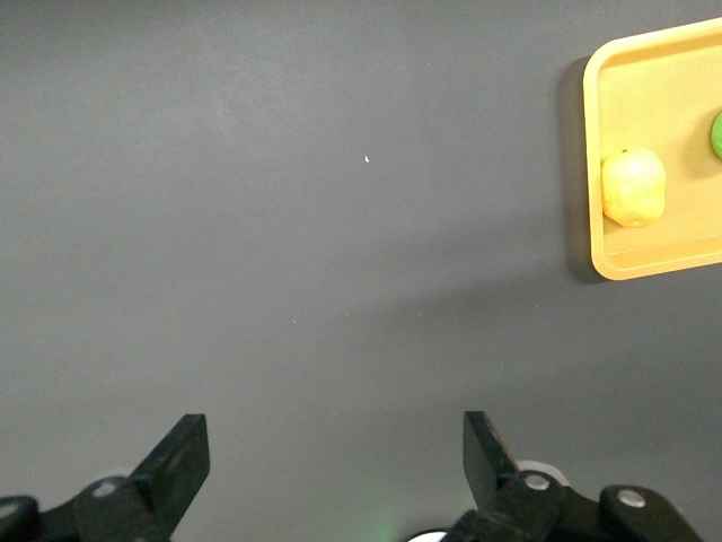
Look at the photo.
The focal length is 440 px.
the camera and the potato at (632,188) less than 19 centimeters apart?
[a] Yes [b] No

b

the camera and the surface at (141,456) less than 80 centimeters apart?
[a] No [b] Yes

b

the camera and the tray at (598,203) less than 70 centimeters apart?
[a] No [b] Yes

b

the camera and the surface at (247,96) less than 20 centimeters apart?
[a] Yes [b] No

b

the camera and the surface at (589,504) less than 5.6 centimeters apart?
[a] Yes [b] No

b

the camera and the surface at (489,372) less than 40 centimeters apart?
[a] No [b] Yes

a

